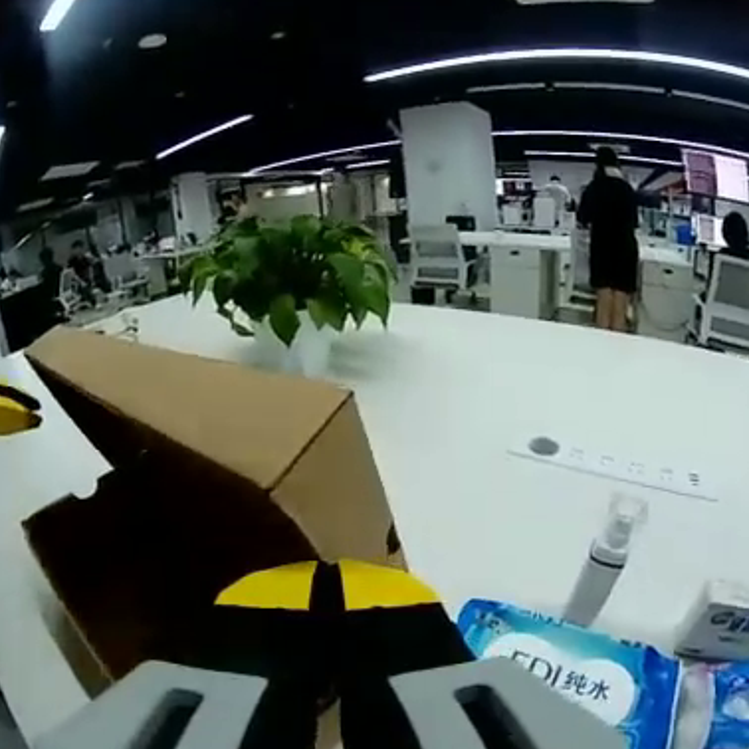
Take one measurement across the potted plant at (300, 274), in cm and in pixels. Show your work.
Physical size ≈ 24.9 cm
Opposite edges: (256, 336), (340, 221)
Size in pixels = √((340 − 256)² + (336 − 221)²) = 142 px
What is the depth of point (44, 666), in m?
0.228
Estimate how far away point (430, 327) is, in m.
0.959
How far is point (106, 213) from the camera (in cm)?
559.7
